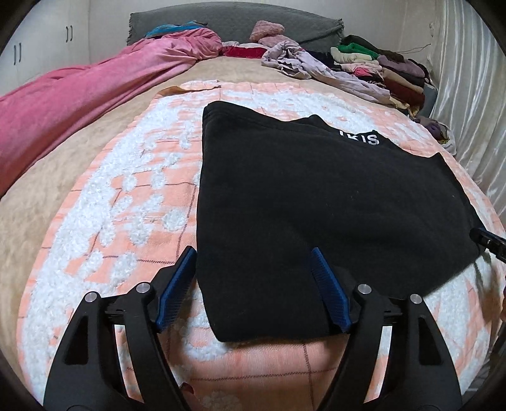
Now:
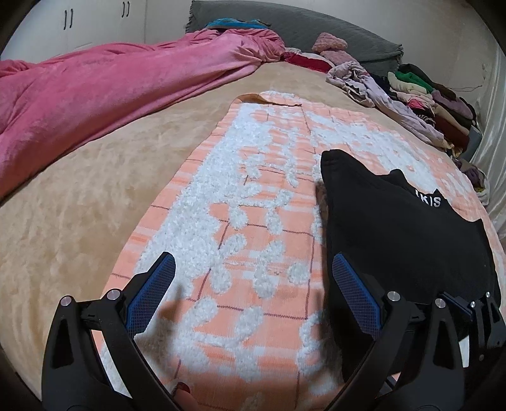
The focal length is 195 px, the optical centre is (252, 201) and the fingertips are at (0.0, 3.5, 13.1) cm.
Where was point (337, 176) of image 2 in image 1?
[211, 124]
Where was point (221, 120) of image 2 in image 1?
[138, 115]
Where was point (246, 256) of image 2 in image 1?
[129, 211]
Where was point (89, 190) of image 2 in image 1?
[34, 196]
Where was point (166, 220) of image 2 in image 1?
[79, 199]
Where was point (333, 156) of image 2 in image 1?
[210, 108]
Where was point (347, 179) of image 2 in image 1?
[223, 123]
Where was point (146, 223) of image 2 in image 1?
[65, 205]
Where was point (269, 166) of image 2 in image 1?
[165, 138]
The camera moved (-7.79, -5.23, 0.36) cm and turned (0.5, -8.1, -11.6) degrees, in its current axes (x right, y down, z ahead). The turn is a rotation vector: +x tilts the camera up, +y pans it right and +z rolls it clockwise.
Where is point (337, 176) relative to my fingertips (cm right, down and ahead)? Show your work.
In image 1: (211, 124)
Lens distortion: too large to triangulate
Estimated depth ≈ 17.6 cm
Right of the camera ≈ 8.2 cm
Down from the camera ≈ -2.4 cm
Offset = (right, down, depth) - fingertips = (8.2, -2.4, 17.6) - (0.0, 3.5, 13.1) = (8.2, -5.9, 4.5) cm
Between the fingers? no
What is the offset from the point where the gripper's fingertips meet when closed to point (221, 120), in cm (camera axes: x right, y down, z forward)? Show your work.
In image 1: (138, 115)
Lens distortion: too large to triangulate
Estimated depth ≈ 31.2 cm
Right of the camera ≈ -5.4 cm
Down from the camera ≈ -13.9 cm
Offset = (right, down, depth) - fingertips = (-5.4, -13.9, 31.2) - (0.0, 3.5, 13.1) = (-5.4, -17.4, 18.1) cm
Between the fingers? no
